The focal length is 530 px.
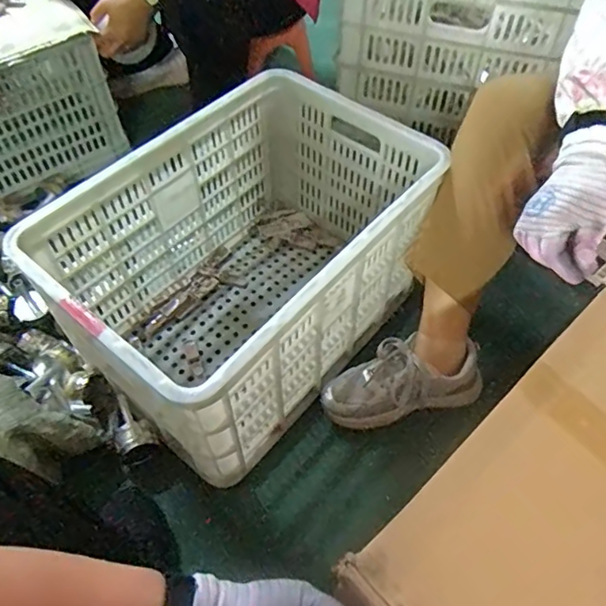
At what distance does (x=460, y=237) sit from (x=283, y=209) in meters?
0.431

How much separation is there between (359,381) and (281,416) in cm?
13.1

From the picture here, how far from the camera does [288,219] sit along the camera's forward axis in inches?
42.73

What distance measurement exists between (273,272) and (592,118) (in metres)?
0.588

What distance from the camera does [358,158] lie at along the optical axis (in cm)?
92.6

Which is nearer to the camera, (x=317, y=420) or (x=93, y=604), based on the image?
(x=93, y=604)

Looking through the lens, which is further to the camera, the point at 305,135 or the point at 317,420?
the point at 305,135

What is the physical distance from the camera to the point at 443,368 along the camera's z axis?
799 mm

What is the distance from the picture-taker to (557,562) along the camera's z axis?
1.383 ft

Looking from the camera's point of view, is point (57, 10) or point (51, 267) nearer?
point (51, 267)

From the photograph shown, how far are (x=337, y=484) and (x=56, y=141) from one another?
0.942 m

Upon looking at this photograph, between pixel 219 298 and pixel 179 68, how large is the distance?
752 millimetres

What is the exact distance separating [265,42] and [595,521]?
1.234 meters

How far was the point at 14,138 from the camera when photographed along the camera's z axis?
44.29 inches

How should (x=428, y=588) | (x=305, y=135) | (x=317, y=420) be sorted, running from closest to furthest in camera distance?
(x=428, y=588), (x=317, y=420), (x=305, y=135)

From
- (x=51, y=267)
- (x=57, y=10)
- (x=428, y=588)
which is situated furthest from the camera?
(x=57, y=10)

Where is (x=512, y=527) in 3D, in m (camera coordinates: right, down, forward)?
(0.175, 0.187, 0.438)

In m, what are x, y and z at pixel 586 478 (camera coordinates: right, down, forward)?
(0.250, 0.155, 0.462)

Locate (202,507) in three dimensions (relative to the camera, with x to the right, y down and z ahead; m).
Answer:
(-0.152, 0.309, 0.798)

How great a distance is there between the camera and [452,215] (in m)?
0.784

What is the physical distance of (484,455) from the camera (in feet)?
1.534

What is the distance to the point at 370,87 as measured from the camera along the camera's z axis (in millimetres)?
1141

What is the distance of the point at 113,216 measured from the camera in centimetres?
80.1
